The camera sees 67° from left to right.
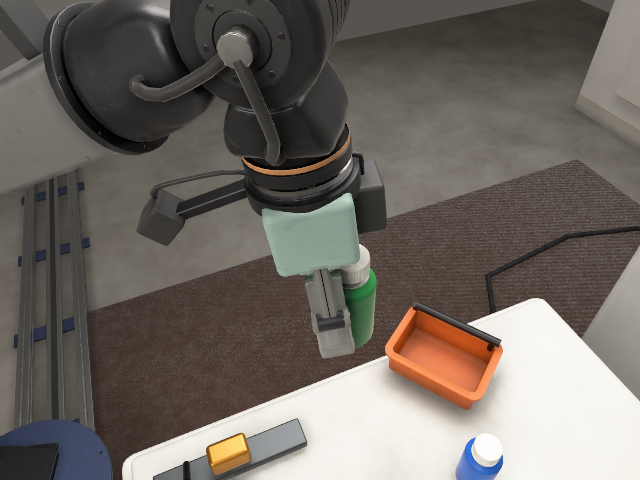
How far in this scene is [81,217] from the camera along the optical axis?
2.318m

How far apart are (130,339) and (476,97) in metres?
2.414

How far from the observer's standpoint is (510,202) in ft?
7.431

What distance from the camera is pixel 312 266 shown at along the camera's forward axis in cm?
29.0

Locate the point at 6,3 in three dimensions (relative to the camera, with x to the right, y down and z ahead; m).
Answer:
(-0.159, -0.120, 0.244)

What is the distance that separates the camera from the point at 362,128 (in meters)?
2.787

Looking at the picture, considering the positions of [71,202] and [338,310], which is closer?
[338,310]

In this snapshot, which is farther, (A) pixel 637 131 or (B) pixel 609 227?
(A) pixel 637 131

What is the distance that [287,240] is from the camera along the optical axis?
0.274 m

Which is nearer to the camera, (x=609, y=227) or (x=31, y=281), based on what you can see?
(x=31, y=281)

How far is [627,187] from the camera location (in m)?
2.341

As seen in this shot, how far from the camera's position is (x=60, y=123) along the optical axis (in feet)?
0.859

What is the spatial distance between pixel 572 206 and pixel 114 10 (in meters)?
2.374

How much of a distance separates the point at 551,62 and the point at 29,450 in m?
3.564

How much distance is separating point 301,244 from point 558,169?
8.189ft

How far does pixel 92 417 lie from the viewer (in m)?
1.563

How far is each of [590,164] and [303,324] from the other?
5.732 ft

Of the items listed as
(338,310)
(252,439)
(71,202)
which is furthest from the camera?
(71,202)

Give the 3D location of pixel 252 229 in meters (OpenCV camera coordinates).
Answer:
(-0.311, -0.048, 2.220)

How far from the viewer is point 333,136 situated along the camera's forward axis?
0.793ft

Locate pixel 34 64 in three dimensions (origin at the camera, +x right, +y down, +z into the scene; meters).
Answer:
(-0.143, -0.088, 0.241)

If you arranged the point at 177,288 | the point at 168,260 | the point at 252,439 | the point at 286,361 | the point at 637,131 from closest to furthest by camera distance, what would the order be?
1. the point at 252,439
2. the point at 286,361
3. the point at 177,288
4. the point at 168,260
5. the point at 637,131

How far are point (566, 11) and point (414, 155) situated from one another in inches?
95.87
